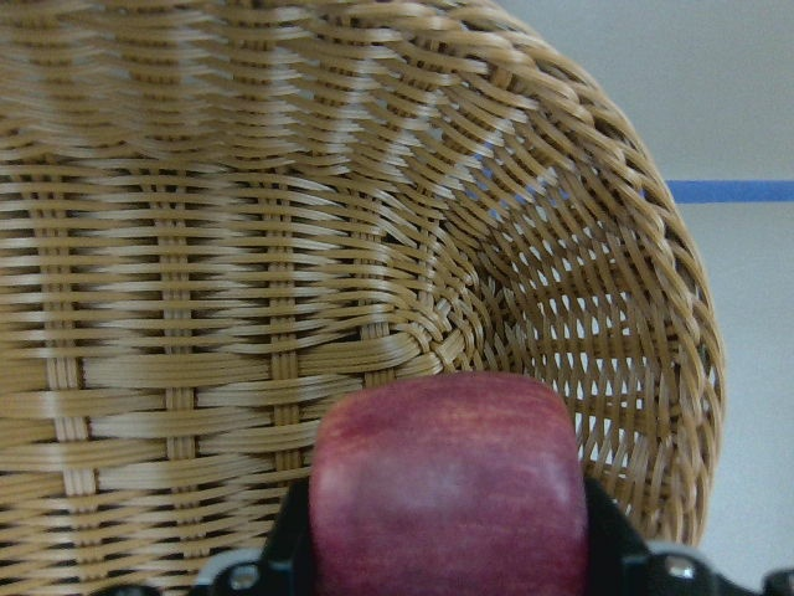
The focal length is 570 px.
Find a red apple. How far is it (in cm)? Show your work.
Pixel: (448, 484)
Endpoints: (310, 484), (582, 484)
Size in pixels = 582 - 310 = 272 px
True size ≈ 6.4 cm
Depth = focal length * true size / size in pixels = 570 * 6.4 / 272 = 13.4 cm
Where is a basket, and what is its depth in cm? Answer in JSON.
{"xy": [277, 207], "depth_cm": 19.6}
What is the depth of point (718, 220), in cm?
27.2
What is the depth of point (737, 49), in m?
0.265
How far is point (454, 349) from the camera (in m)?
0.218
